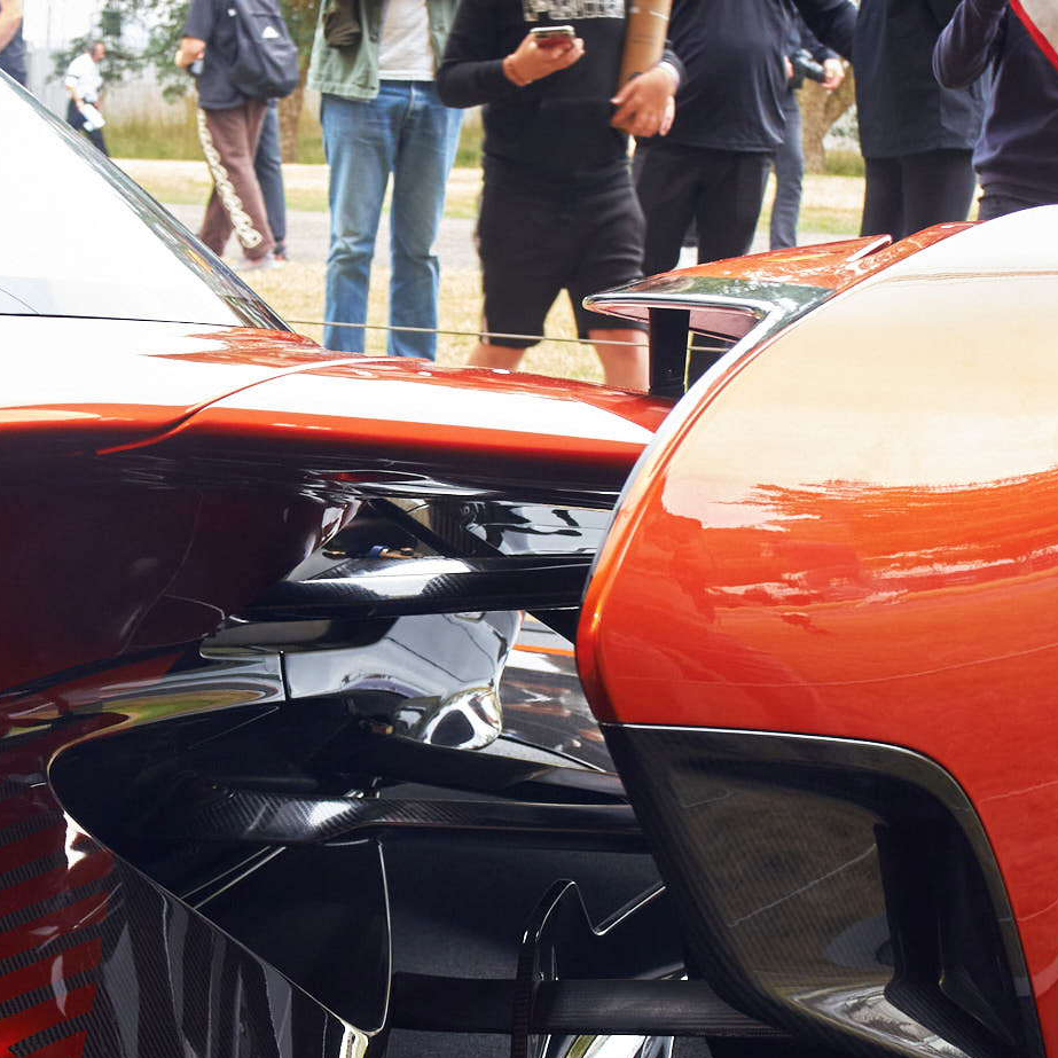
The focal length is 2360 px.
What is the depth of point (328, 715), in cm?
231.6
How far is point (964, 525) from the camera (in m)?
1.636
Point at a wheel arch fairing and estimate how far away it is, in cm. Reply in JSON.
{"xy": [902, 567], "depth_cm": 161.8}
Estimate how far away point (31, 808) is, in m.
1.804
